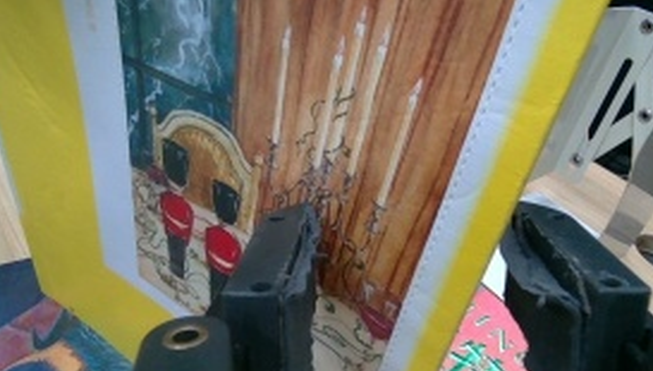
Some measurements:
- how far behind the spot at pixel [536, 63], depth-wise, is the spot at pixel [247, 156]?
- 4.3 cm.
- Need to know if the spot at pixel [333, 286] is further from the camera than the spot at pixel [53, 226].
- No.
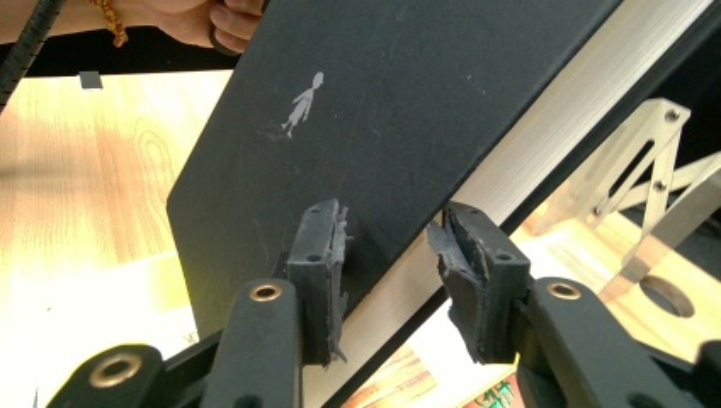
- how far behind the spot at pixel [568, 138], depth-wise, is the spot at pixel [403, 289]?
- 2.1 cm.
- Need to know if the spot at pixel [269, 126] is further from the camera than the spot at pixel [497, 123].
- Yes.
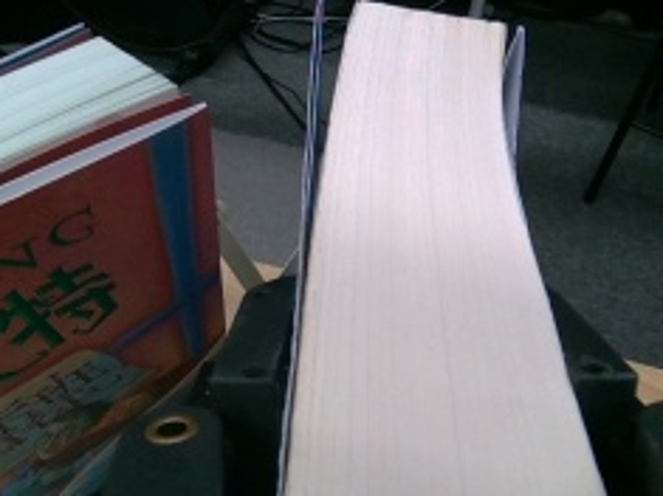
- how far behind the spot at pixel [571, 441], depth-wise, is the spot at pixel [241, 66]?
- 161.5 cm.
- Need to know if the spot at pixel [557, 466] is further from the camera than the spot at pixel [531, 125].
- No.
